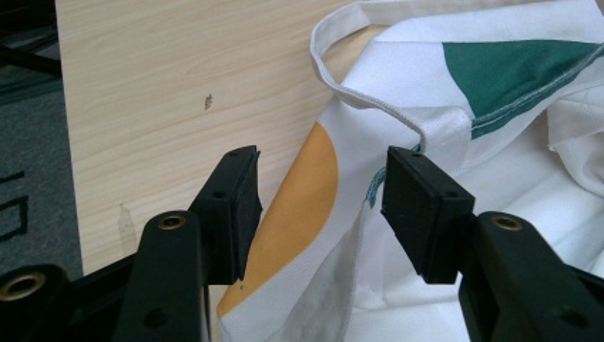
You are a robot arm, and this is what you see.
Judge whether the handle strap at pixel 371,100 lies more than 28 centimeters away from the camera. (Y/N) N.
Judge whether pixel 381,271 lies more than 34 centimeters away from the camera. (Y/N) N.
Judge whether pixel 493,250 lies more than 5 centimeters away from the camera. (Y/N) Y.
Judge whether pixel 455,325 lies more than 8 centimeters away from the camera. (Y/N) Y.
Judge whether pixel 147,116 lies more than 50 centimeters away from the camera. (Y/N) N.
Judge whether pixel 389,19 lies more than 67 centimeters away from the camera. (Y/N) N.
